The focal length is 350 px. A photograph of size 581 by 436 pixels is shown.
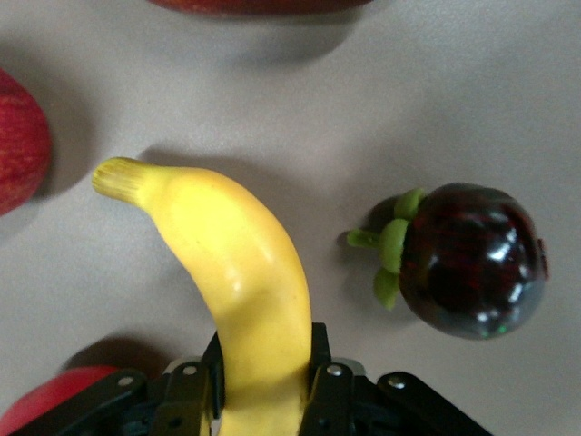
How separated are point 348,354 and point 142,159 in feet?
0.48

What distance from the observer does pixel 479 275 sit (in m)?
0.12

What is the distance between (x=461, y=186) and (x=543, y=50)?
0.250ft

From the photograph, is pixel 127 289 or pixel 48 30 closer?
pixel 48 30

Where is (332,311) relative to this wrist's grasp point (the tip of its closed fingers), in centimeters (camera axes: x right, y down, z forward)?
(3.1, -1.6, 1.9)

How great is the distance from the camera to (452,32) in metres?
0.15

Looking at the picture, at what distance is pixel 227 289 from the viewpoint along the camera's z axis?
0.383 ft

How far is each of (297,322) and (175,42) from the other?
0.419 ft

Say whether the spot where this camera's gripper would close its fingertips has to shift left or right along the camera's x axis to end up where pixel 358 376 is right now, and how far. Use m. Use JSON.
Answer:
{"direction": "right", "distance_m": 0.033}

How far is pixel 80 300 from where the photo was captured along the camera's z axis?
18.1cm

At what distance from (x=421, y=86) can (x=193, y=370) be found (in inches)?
5.81

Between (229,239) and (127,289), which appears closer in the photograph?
(229,239)

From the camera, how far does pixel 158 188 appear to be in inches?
4.89

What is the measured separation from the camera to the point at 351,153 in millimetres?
163

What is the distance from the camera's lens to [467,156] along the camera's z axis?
16.4 centimetres

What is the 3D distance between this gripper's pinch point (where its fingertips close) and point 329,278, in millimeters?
46

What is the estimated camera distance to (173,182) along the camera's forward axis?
0.12 m

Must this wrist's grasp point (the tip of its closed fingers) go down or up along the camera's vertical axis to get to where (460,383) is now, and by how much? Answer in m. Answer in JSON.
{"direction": "down", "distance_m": 0.029}

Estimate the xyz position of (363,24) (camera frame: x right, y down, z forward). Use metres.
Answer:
(0.030, -0.084, 0.150)

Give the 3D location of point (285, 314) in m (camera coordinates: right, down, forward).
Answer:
(-0.003, 0.031, 0.118)

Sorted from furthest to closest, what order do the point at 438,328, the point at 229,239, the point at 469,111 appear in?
the point at 469,111 > the point at 438,328 > the point at 229,239

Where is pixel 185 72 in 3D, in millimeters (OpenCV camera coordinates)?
(-48, -66, 154)

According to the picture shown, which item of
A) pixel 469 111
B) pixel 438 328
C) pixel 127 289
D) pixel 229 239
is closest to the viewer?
pixel 229 239

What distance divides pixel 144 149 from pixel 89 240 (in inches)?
2.15

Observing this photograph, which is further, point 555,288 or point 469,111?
point 555,288

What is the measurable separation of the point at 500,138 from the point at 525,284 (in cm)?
7.4

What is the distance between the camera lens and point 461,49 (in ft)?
0.50
